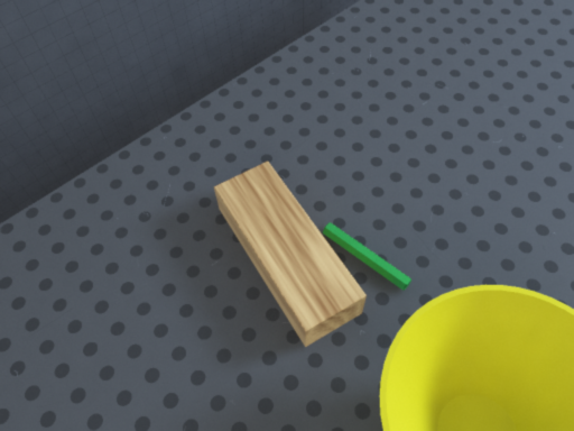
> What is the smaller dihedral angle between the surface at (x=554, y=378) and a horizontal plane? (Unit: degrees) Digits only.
60
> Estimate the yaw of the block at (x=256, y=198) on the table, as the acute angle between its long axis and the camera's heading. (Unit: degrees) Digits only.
28
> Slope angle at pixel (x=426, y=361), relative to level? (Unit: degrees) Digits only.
60
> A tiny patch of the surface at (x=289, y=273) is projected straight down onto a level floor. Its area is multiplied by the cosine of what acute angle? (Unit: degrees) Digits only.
0
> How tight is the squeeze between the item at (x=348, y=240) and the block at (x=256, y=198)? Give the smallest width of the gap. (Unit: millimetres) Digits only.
8
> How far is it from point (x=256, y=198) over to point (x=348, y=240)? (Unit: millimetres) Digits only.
58
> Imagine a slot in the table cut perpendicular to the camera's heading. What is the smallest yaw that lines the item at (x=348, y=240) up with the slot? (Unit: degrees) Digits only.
41
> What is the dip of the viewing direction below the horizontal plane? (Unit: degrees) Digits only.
58
